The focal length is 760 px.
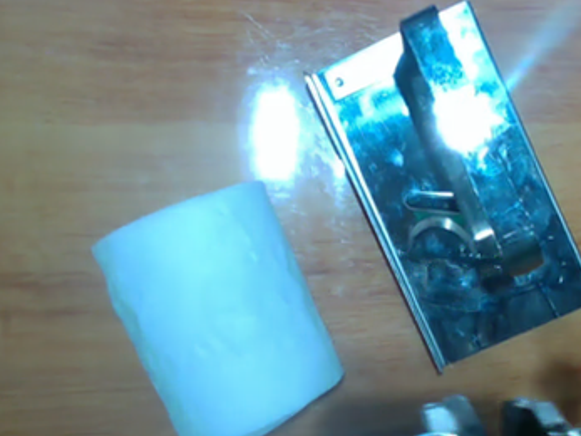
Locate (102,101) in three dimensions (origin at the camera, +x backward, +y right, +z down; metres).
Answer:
(-0.440, -0.104, -0.065)

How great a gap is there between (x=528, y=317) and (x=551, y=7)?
17.7cm

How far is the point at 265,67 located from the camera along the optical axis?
0.435m

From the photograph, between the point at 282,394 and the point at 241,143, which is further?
the point at 241,143

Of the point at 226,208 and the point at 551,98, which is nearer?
the point at 226,208

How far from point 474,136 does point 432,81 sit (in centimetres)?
3.1

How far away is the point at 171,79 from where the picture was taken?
1.437ft

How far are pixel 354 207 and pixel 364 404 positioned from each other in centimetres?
11.3

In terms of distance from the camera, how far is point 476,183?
341 mm

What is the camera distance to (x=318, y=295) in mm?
428

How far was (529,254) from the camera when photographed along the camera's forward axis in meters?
0.339

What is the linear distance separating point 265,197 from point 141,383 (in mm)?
135

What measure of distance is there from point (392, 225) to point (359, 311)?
0.172 feet

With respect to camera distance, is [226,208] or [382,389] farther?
[382,389]

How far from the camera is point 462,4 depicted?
16.73 inches

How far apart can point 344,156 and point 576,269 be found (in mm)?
144

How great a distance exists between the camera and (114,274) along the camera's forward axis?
0.360 m

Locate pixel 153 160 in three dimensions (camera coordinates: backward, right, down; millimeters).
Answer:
(-437, -77, -32)

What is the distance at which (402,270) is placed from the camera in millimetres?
419

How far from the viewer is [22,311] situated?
0.437m

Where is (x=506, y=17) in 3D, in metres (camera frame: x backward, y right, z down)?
(-0.428, 0.123, -0.114)
